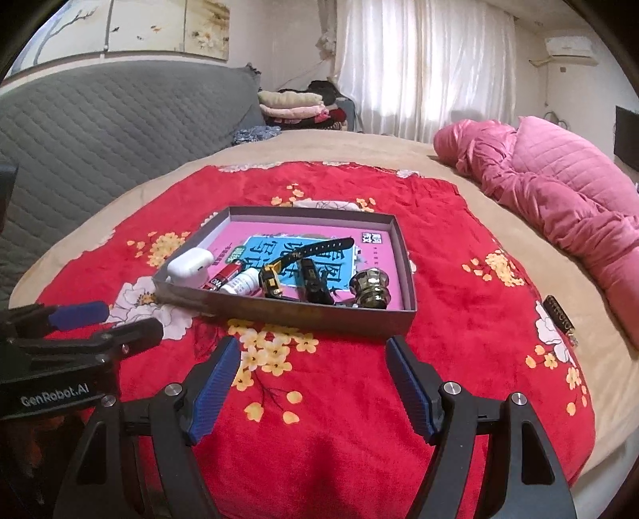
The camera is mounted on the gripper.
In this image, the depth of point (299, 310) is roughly 0.232 m.
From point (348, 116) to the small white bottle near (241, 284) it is 2.663 m.
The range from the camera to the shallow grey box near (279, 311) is 0.239 m.
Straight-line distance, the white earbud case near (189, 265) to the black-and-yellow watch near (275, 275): 0.111 m.
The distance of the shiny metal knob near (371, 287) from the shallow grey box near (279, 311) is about 0.092 m.
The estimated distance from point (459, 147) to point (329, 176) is 0.654 m.
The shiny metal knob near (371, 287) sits 0.233 m from the camera.
